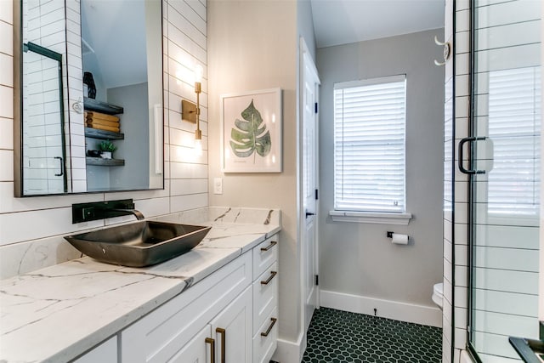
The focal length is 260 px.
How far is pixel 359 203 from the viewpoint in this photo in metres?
2.46

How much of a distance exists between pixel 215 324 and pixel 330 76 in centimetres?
228

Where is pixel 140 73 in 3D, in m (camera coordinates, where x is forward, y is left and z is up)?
(1.42, 0.71, 0.59)

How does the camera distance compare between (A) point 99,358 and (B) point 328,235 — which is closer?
(A) point 99,358

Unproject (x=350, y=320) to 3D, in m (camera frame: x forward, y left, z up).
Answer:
(2.33, -0.70, -1.23)

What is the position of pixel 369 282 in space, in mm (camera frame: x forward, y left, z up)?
(2436, -905, -940)

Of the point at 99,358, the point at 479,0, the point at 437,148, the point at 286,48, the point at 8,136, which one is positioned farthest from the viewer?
the point at 437,148

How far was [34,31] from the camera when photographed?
97 centimetres

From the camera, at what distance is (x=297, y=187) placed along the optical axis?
1780 millimetres

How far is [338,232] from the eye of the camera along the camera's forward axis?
8.22ft

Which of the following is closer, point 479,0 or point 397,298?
point 479,0

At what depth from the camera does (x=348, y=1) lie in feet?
7.18

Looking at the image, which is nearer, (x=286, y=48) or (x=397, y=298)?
(x=286, y=48)

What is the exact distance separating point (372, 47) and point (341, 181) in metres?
1.25

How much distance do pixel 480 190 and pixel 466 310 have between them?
601mm

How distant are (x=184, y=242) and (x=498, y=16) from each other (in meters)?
1.70

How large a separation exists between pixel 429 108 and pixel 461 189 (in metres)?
1.21

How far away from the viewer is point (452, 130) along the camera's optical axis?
52.4 inches

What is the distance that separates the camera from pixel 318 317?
2373mm

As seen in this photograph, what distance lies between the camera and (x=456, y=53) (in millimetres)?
1307

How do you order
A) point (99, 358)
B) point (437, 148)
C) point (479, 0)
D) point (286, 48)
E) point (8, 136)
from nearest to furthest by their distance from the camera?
1. point (99, 358)
2. point (8, 136)
3. point (479, 0)
4. point (286, 48)
5. point (437, 148)

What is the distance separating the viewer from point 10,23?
2.99 feet

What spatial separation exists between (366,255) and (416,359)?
2.72 ft
